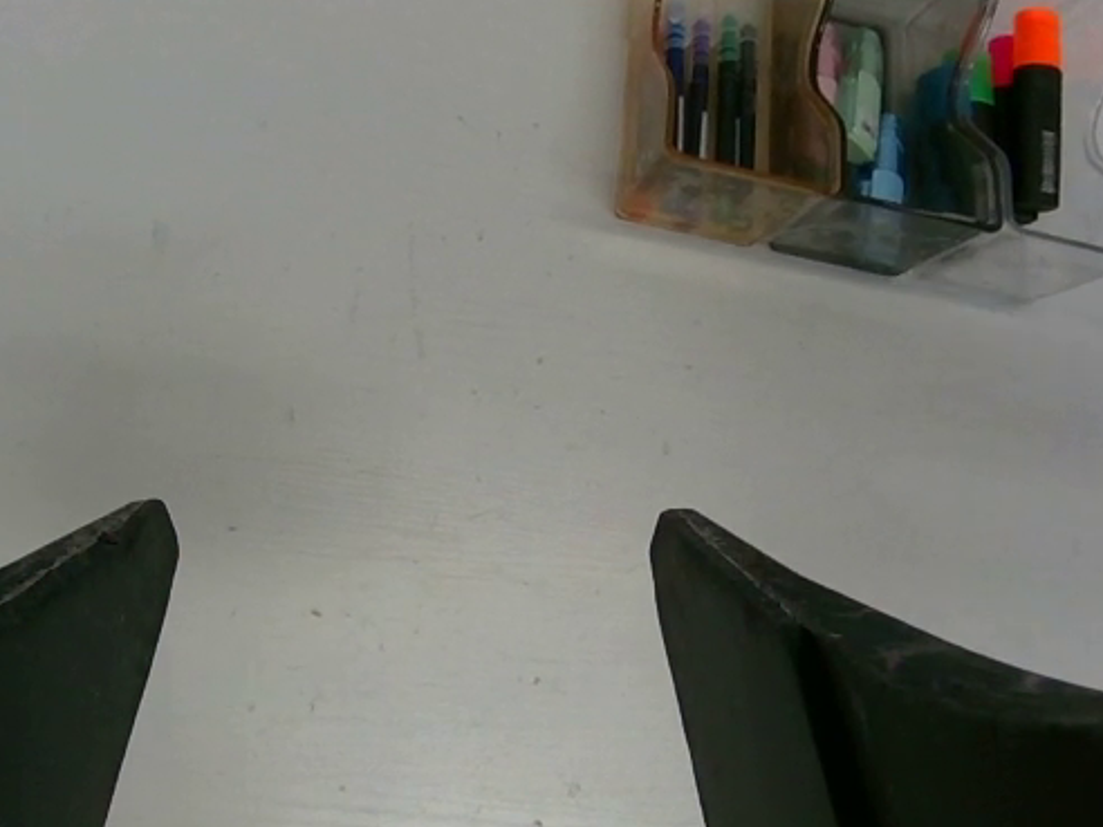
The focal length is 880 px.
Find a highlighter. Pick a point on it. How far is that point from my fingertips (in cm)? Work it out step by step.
Where the fingertips would meet: at (408, 526), depth: about 14.9 cm
Highlighter: at (1036, 93), depth: about 44.8 cm
Forward = object depth - fingertip depth = 44.8 - 14.9 = 29.9 cm
Right of the fingertips: about 31.2 cm
Down from the fingertips: about -18.9 cm
Distance = sqrt(forward^2 + right^2 + down^2) = sqrt(29.9^2 + 31.2^2 + (-18.9)^2) = 47.2 cm
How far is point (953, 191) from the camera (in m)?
0.423
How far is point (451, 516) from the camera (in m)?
0.370
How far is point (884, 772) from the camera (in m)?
0.072
